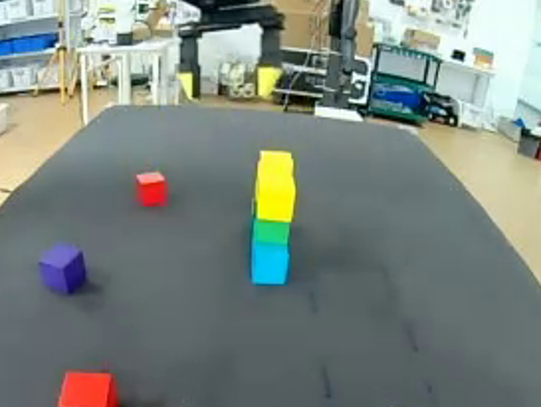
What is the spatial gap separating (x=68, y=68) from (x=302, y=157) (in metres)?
4.052

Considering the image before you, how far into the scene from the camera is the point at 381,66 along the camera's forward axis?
421.4 cm

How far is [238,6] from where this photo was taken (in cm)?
45.3

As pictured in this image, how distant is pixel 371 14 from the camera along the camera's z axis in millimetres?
4182

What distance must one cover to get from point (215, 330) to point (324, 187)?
316 millimetres

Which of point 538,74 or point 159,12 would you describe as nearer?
point 159,12

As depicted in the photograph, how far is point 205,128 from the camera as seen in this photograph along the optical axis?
2.526 ft

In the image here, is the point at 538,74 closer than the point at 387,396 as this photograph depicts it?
No

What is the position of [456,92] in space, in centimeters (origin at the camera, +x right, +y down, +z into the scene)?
(220.5, -139.0, 455.6)

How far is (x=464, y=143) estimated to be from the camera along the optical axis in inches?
149.32

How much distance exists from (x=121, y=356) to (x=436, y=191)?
52.4cm

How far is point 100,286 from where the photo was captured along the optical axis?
349mm

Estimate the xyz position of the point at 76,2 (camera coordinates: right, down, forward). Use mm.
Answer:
(-1946, -2174, 3688)

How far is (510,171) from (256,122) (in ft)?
10.699

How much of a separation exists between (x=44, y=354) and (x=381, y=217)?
1.357ft

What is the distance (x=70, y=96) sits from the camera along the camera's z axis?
12.736 ft

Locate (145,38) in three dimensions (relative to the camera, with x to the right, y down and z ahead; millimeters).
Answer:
(-709, -992, 2266)

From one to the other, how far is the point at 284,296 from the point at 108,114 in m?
0.631

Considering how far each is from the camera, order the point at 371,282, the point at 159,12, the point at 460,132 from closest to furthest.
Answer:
the point at 371,282 < the point at 159,12 < the point at 460,132

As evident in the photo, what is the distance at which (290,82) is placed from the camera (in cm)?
378.4

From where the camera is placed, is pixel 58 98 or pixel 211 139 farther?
pixel 58 98

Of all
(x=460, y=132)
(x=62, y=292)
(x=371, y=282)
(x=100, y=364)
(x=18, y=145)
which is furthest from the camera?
(x=460, y=132)

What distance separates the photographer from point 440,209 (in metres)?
0.569
